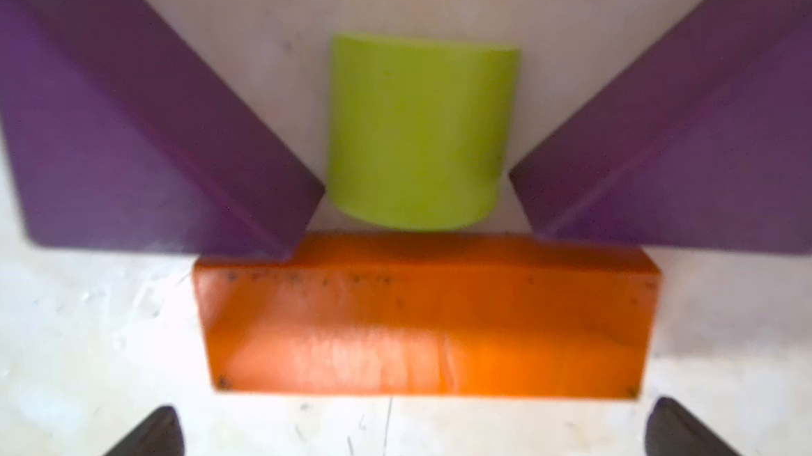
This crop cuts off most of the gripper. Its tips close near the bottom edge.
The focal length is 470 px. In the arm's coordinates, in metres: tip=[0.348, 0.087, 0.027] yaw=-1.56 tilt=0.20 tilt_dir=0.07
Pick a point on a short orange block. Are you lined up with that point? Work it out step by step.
Short orange block: pixel (426, 318)
Spot straight below the gripper: (404, 372)
Gap right in the image ≈ 0.004 m
Gap up in the image ≈ 0.023 m
Image right, in the arm's axes = (cos(yaw), sin(yaw)) = (cos(-1.56), sin(-1.56)) = (0.011, -1.000)
Image up, in the arm's axes = (-sin(yaw), cos(yaw)) = (1.000, 0.011)
Move = gap right * image right + gap up * image up = 0.004 * (0.011, -1.000) + 0.023 * (1.000, 0.011) = (0.023, -0.004) m
New position = tip + move = (0.348, 0.087) + (0.023, -0.004) = (0.371, 0.083) m
Distance to move = sqrt(0.023^2 + (-0.004)^2) = 0.023 m
Lined up (within 0.02 m)? 0.023 >= 0.02, so no
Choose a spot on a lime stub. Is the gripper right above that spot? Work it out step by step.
Lime stub: pixel (419, 129)
Spot straight below the gripper: (404, 372)
Gap right in the image ≈ 0.003 m
Gap up in the image ≈ 0.059 m
Image right, in the arm's axes = (cos(yaw), sin(yaw)) = (cos(-1.56), sin(-1.56)) = (0.011, -1.000)
Image up, in the arm's axes = (-sin(yaw), cos(yaw)) = (1.000, 0.011)
Move = gap right * image right + gap up * image up = 0.003 * (0.011, -1.000) + 0.059 * (1.000, 0.011) = (0.059, -0.002) m
New position = tip + move = (0.348, 0.087) + (0.059, -0.002) = (0.407, 0.085) m
Distance to move = sqrt(0.059^2 + (-0.002)^2) = 0.059 m
Lined up (within 0.02 m)? 0.059 >= 0.02, so no
